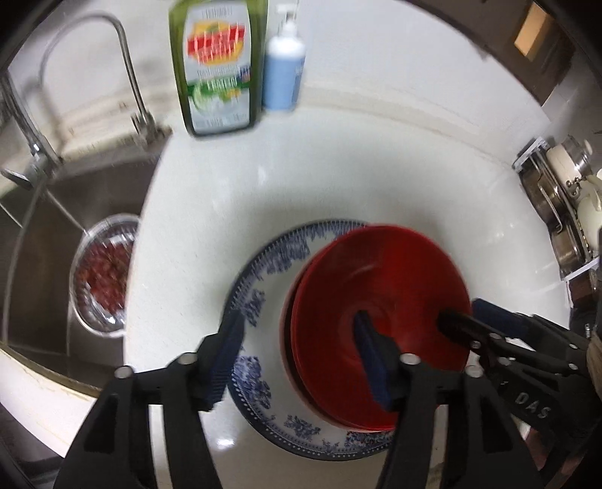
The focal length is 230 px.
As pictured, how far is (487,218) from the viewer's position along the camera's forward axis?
1.006ft

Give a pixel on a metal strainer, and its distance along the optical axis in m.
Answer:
(101, 275), 0.300 m

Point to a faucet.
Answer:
(133, 80)

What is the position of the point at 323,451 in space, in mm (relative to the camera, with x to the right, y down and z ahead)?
(20, 153, 132)

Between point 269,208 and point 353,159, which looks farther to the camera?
point 353,159

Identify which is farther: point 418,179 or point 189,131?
point 418,179

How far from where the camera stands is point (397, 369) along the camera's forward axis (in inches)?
2.73

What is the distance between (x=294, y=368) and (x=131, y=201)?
434 millimetres

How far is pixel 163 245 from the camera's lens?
20.8 centimetres

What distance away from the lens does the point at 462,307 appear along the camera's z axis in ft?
0.41

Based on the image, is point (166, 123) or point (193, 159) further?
point (166, 123)

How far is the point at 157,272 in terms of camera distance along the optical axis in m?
0.20

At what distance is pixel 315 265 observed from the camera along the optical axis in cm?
11.9

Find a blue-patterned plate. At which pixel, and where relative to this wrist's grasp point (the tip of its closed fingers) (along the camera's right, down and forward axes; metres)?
(263, 312), offset (-0.027, 0.010, 0.047)

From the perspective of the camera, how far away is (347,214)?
0.25m

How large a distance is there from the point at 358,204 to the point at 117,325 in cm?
43.9

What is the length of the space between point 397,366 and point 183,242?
0.21m

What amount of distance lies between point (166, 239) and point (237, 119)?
181 mm

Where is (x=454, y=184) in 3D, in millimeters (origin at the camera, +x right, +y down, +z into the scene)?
(273, -124, 323)

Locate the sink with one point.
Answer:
(56,241)

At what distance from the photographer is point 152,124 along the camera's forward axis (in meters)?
0.25
